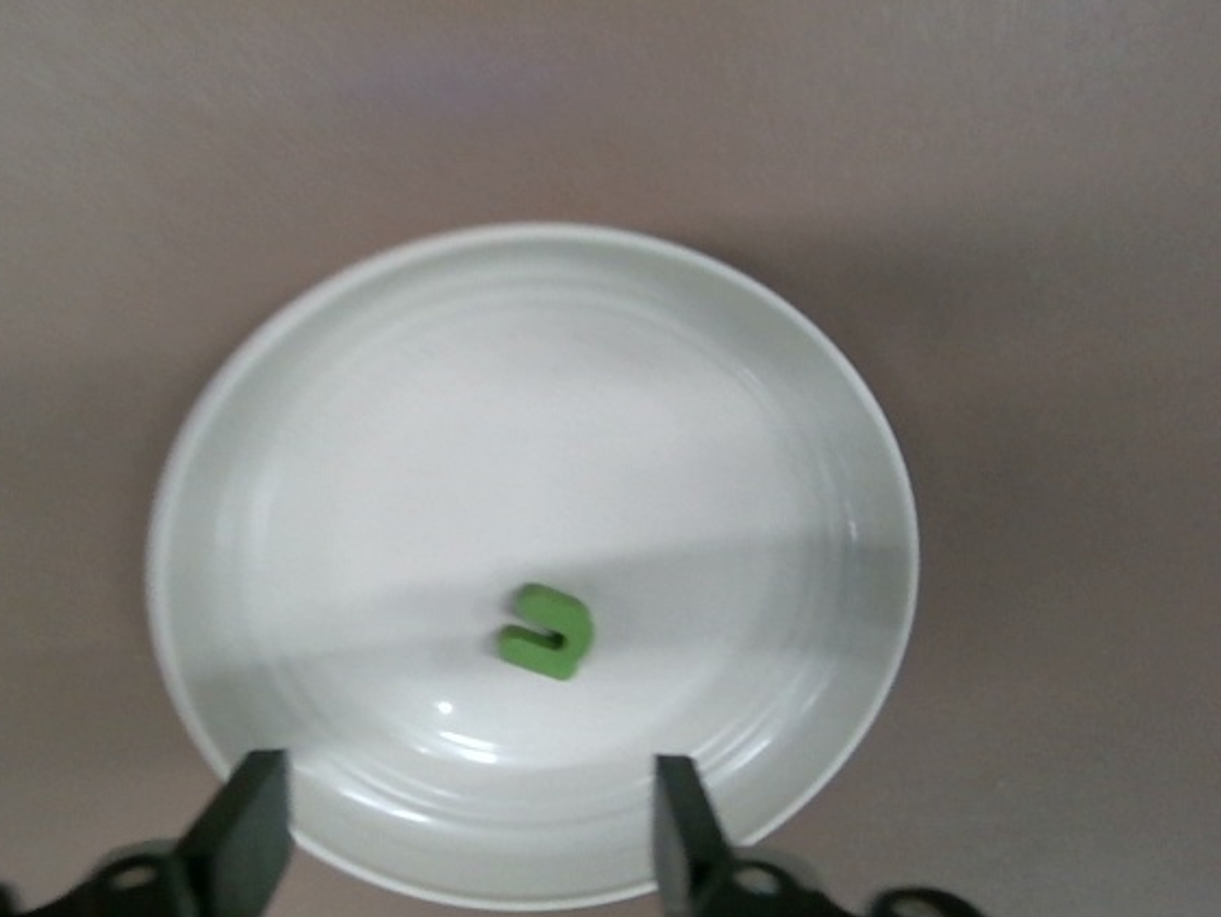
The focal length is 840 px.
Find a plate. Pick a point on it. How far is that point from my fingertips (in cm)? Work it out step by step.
Where the fingertips would meet: pixel (475, 792), depth ≈ 16.4 cm
Plate: pixel (581, 411), depth ≈ 22.0 cm
Forward = object depth - fingertip depth = 22.0 - 16.4 = 5.6 cm
Right of the fingertips ≈ 2.4 cm
Down from the fingertips ≈ -7.9 cm
Total distance = √(forward² + right² + down²) = √(5.6² + 2.4² + (-7.9)²) = 10.0 cm
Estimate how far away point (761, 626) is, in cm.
24.3
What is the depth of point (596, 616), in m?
0.242
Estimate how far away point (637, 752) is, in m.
0.258
